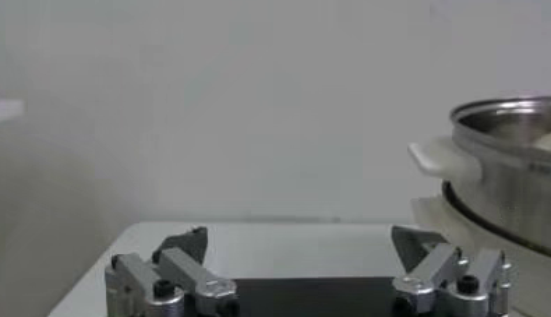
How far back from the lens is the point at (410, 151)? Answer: 402 mm
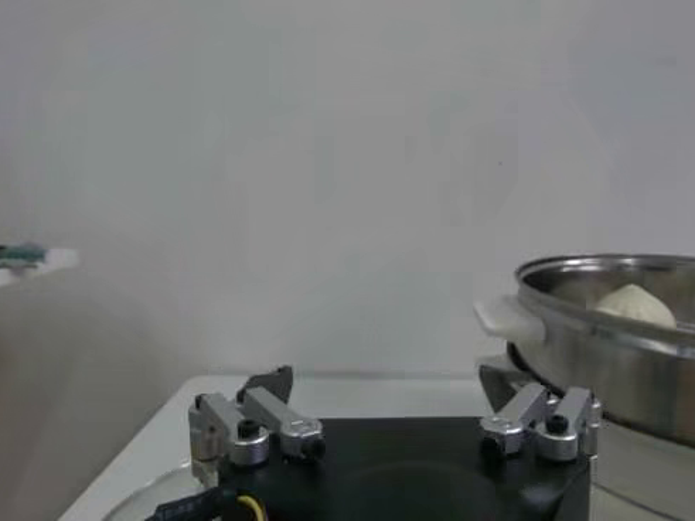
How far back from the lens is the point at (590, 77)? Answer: 620 mm
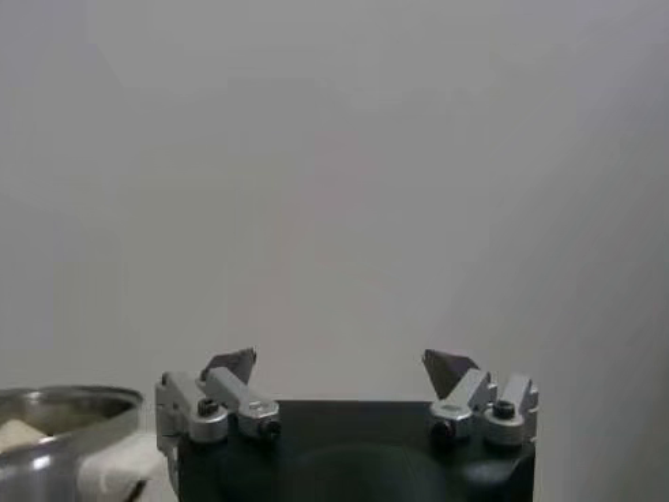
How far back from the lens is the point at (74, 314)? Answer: 659 mm
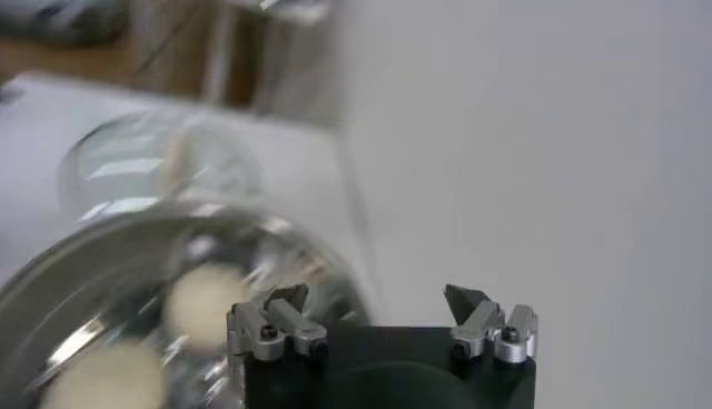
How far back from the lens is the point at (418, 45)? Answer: 604 mm
